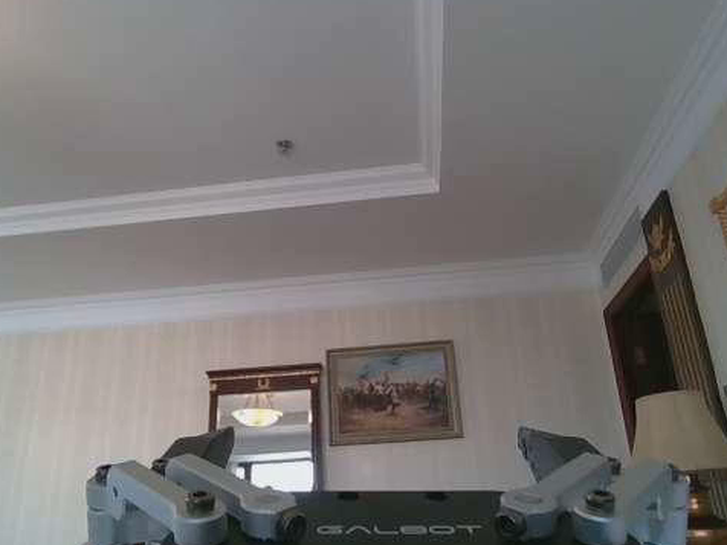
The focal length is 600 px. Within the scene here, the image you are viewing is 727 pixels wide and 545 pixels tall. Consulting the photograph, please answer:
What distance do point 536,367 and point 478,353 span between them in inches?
13.90

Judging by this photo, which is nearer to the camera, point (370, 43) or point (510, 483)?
point (370, 43)

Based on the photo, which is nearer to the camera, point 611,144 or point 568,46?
point 568,46

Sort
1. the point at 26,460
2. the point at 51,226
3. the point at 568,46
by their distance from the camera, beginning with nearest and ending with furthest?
1. the point at 568,46
2. the point at 51,226
3. the point at 26,460

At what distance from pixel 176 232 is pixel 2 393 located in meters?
1.830

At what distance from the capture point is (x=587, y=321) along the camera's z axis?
3.695m

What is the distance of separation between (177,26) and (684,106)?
1983 millimetres

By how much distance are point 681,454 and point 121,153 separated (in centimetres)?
265.3

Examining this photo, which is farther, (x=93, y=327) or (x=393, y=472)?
(x=93, y=327)

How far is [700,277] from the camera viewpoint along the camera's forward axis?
2443mm

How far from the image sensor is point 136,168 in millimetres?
2948

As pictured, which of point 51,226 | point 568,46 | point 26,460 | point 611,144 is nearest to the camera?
point 568,46

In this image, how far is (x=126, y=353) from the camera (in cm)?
393.0

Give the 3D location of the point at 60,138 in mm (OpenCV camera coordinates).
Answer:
(-1378, -611, 2705)

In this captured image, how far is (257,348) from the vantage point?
3.853 m

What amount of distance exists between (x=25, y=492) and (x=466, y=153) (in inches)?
131.43

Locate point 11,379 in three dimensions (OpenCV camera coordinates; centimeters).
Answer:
(-238.3, 72.4, 393.9)

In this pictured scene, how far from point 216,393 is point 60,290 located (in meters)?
1.311

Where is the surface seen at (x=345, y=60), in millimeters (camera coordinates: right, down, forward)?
(-69, -827, 2373)

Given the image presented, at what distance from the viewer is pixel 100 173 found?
9.752 ft

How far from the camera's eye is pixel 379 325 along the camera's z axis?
383.0 centimetres

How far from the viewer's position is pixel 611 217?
334.9cm

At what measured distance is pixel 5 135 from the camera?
2.661m
